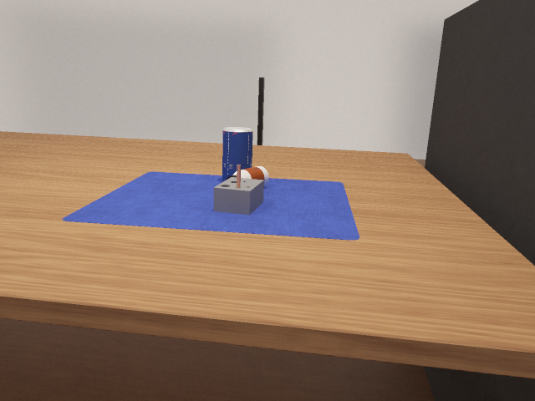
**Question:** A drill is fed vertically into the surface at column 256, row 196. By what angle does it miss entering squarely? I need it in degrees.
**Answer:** About 90°.

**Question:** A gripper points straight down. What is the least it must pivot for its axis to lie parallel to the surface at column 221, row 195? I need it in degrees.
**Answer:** About 0°.

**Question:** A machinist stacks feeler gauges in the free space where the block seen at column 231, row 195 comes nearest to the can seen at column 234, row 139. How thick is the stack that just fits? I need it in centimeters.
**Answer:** About 11 centimeters.

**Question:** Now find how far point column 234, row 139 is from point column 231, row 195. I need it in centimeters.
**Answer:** About 22 centimeters.

